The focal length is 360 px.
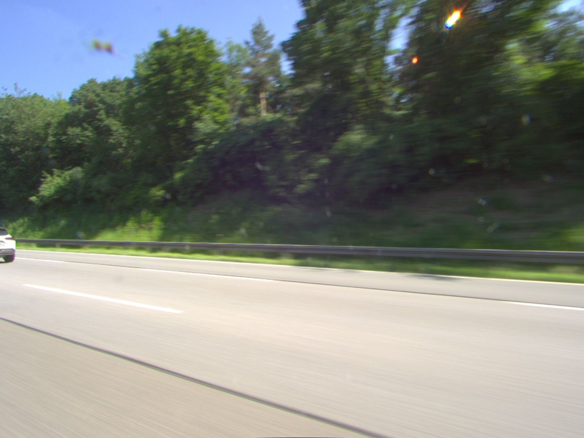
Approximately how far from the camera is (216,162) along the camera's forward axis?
90.5 ft

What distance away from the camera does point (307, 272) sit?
11937 mm

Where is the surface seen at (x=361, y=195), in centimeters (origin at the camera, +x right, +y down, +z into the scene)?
(363, -120, 1863)

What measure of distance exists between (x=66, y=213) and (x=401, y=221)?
3429cm

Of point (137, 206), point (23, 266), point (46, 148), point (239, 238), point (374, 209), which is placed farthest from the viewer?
point (46, 148)

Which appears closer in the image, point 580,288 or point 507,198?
point 580,288

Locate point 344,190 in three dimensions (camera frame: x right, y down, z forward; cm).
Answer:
(308, -158, 2096)

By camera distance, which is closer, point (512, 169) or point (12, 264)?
point (12, 264)

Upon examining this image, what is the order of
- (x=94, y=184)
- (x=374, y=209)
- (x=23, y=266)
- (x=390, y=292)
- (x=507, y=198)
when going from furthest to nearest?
1. (x=94, y=184)
2. (x=374, y=209)
3. (x=507, y=198)
4. (x=23, y=266)
5. (x=390, y=292)

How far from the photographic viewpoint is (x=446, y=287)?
29.7 ft

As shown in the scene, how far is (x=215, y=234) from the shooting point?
22.6 m

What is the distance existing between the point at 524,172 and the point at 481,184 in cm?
192

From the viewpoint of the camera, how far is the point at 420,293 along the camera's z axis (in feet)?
26.7

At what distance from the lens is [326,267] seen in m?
13.5

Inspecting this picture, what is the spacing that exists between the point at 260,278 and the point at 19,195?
47.2 m

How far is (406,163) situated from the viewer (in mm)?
17362

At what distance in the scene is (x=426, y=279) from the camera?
34.1 feet

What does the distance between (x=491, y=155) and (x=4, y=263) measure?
2307 centimetres

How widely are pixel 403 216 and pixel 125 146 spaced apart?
123 ft

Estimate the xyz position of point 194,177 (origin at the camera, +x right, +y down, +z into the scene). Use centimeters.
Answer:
(-748, -308, 2776)

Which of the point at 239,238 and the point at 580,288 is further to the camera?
the point at 239,238

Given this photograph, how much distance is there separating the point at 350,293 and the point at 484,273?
5.13 meters

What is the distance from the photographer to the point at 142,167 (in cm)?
3518
